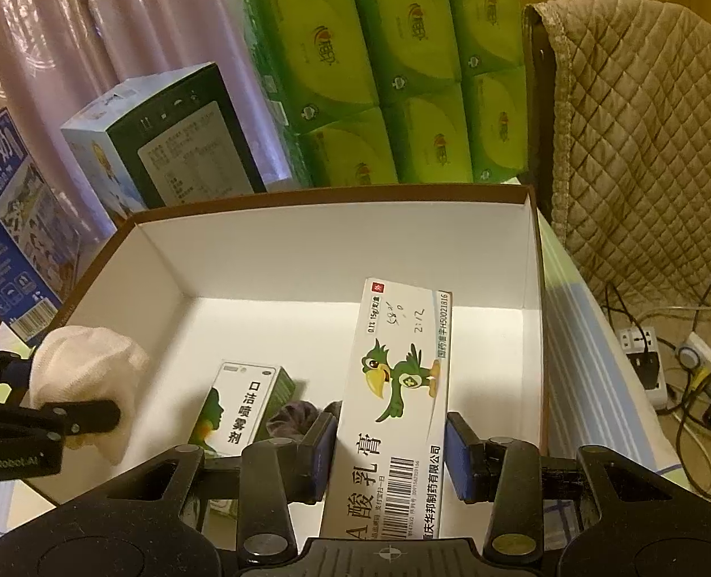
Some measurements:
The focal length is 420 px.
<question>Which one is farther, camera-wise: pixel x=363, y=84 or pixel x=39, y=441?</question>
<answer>Pixel x=363, y=84</answer>
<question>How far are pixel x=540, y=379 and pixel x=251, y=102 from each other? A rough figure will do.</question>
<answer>1230 mm</answer>
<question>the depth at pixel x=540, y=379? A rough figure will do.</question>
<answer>165 mm</answer>
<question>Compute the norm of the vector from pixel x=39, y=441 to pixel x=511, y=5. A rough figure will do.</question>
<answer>478 mm</answer>
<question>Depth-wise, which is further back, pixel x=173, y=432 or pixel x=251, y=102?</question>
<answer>Pixel x=251, y=102</answer>
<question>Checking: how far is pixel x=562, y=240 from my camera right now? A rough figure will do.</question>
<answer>541 mm</answer>
